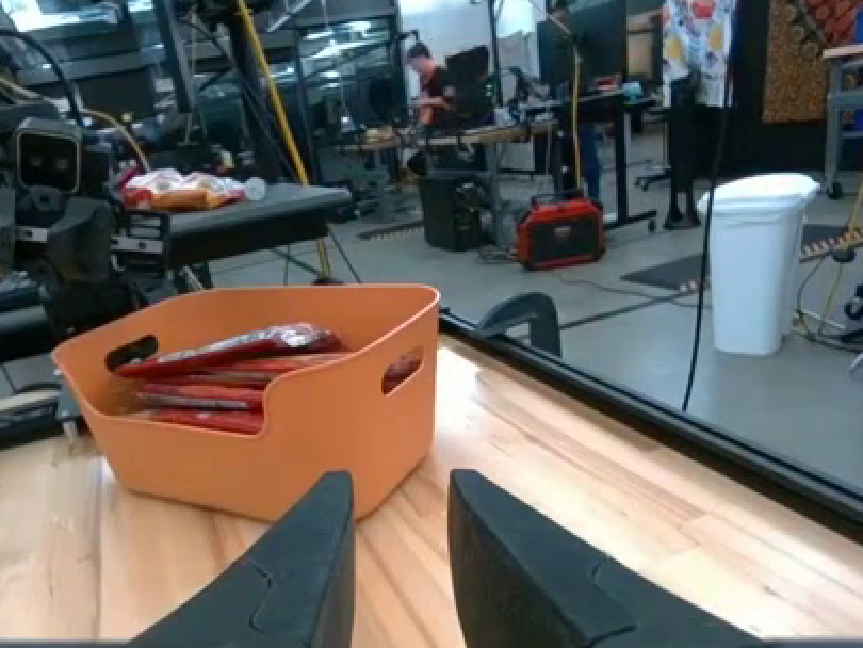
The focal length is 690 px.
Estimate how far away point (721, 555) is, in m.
0.367
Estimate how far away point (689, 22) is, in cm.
514.7
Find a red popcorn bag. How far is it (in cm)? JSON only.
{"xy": [284, 339], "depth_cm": 52.5}
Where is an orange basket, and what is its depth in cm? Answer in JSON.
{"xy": [350, 427], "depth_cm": 43.6}
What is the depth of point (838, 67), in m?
4.173
